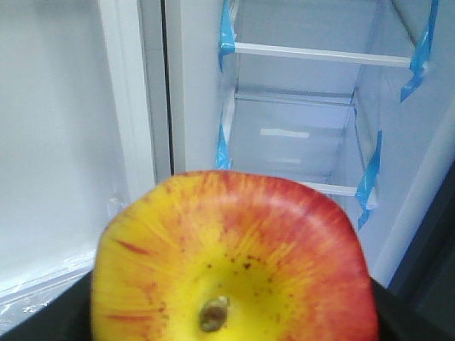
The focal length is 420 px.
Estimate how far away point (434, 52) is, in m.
0.559
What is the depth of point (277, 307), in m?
0.079
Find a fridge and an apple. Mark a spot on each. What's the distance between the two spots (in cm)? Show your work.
Fridge: pixel (300, 145), depth: about 104.8 cm
Apple: pixel (232, 298), depth: about 8.4 cm
Difference across the image: about 21.9 cm
Depth difference = 104.8 - 8.4 = 96.4 cm
Total distance = sqrt(difference across the image^2 + depth difference^2) = sqrt(21.9^2 + 96.4^2) = 98.9 cm
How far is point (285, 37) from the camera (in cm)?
89.0
